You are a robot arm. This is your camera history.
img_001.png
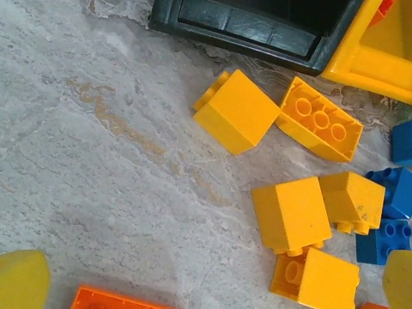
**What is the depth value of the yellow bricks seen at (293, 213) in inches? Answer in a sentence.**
The distance between the lens and the yellow bricks seen at (293, 213) is 7.8 inches.

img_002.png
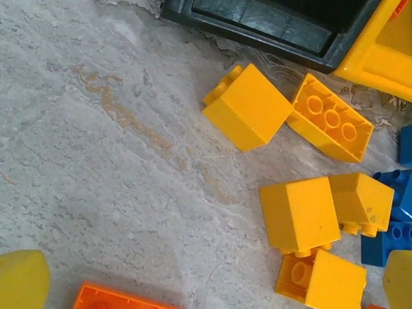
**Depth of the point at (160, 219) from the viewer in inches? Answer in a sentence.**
From where the picture was taken, the point at (160, 219) is about 7.7 inches away.

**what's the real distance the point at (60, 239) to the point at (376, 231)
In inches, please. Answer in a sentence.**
A string stretched from the point at (60, 239) to the point at (376, 231) would measure 7.4 inches.

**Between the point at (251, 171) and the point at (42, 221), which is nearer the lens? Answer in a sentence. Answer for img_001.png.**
The nearer to the camera, of the point at (42, 221) and the point at (251, 171), is the point at (42, 221).

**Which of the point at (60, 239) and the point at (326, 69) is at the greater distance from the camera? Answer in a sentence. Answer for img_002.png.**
Of the point at (60, 239) and the point at (326, 69), the one sitting further away is the point at (326, 69).

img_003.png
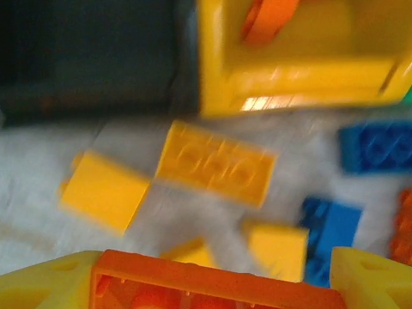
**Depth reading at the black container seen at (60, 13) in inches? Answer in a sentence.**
The camera's distance to the black container seen at (60, 13) comes out to 8.3 inches.

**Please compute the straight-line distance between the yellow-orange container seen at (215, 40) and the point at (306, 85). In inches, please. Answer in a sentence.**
Between the yellow-orange container seen at (215, 40) and the point at (306, 85), the distance is 2.4 inches.

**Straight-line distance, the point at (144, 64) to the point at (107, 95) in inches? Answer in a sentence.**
The 3D distance between the point at (144, 64) and the point at (107, 95) comes to 1.9 inches.

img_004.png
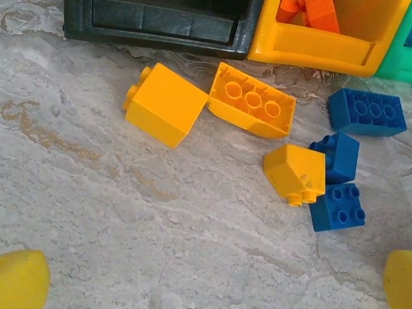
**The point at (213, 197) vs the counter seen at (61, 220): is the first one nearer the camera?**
No

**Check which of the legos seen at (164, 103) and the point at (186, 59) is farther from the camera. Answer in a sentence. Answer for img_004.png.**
Out of the legos seen at (164, 103) and the point at (186, 59), the one further from the camera is the point at (186, 59).

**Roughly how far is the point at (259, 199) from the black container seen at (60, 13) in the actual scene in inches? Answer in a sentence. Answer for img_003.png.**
distance from the point at (259, 199) to the black container seen at (60, 13) is roughly 6.6 inches

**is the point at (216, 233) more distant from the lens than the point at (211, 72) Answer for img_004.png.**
No

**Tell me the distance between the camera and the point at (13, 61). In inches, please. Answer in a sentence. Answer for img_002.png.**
In camera coordinates, the point at (13, 61) has a depth of 7.1 inches.

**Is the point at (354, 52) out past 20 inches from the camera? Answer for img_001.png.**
No

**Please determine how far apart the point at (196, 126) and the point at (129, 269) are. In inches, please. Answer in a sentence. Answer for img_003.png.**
Taking depth into account, the point at (196, 126) and the point at (129, 269) are 5.6 inches apart.

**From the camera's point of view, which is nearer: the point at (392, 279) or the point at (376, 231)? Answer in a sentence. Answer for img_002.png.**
Between the point at (392, 279) and the point at (376, 231), the one closer to the camera is the point at (392, 279).

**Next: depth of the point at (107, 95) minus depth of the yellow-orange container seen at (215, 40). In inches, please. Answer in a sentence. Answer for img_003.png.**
Subtracting the depth of the yellow-orange container seen at (215, 40) from that of the point at (107, 95) gives 0.9 inches.

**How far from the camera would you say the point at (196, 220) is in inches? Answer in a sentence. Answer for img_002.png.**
From where the picture was taken, the point at (196, 220) is about 8.0 inches away.

